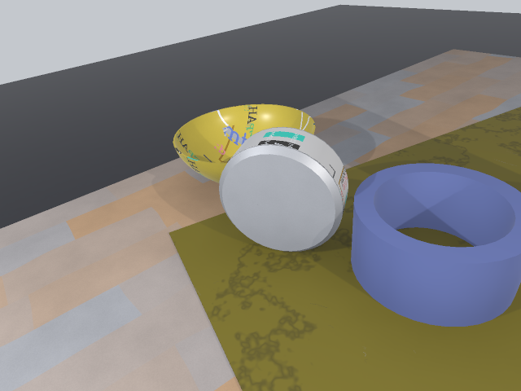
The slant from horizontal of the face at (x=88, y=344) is 0 deg.
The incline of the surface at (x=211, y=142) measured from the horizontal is 49 deg.
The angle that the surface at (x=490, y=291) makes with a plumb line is 0 deg.
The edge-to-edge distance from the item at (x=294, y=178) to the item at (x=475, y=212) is 0.6 cm.
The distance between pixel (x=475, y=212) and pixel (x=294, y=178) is 12.5 cm.
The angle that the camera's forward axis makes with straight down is 57 deg.
